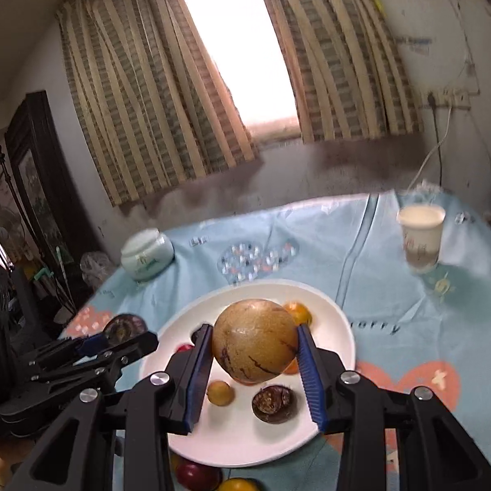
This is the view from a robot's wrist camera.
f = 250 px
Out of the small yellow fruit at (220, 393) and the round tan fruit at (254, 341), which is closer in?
Comparing the small yellow fruit at (220, 393) and the round tan fruit at (254, 341), the smaller distance from the camera belongs to the round tan fruit.

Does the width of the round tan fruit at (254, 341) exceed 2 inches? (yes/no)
no

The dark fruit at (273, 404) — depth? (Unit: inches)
Seen from the camera, the dark fruit at (273, 404) lies at a depth of 8.2 inches.

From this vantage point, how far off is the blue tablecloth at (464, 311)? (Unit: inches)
The z-distance from the camera to the blue tablecloth is 8.7 inches.

